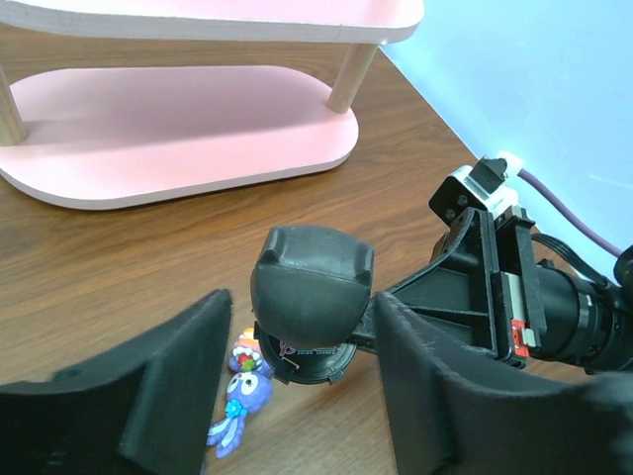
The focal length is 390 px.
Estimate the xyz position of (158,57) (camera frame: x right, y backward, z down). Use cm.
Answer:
(-21.4, -49.8, -23.8)

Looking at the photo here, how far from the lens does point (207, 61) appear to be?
1.726 feet

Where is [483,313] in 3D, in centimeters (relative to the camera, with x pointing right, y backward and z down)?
(8.7, -20.8, 3.9)

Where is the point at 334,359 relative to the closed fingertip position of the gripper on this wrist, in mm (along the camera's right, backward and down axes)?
(15, -65, 41)

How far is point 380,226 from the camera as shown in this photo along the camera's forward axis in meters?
0.464

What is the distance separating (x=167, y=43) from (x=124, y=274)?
14.04 inches

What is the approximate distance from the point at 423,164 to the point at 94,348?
18.18 inches

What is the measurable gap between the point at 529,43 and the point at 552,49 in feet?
0.120

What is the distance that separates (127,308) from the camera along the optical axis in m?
0.317

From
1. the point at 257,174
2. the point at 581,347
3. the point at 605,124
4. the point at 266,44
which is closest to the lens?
the point at 581,347

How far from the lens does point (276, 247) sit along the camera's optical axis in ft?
0.439

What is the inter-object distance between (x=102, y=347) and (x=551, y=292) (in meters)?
0.317

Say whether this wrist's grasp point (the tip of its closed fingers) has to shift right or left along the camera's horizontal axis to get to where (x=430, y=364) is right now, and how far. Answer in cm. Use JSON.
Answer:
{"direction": "right", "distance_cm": 3.2}

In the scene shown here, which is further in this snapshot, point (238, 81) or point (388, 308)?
point (238, 81)

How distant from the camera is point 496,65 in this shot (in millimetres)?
611

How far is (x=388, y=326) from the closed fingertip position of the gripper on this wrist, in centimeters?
3.6

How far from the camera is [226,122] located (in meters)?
0.432

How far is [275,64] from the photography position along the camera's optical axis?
57.8 centimetres

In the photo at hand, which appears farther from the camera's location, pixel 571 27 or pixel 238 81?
pixel 571 27

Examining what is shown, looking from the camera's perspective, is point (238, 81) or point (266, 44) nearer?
point (238, 81)

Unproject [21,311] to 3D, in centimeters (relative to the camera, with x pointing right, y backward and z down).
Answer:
(-23.0, -29.1, 5.4)

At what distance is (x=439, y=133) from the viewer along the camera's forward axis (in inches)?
24.52

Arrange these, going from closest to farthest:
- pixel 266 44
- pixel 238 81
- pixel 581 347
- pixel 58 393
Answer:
pixel 58 393
pixel 581 347
pixel 238 81
pixel 266 44

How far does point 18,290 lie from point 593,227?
68.8 centimetres

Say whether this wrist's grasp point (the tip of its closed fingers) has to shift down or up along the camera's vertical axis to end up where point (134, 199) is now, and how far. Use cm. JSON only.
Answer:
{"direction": "up", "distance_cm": 6.2}

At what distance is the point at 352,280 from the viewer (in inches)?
5.27

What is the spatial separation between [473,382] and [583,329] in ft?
0.655
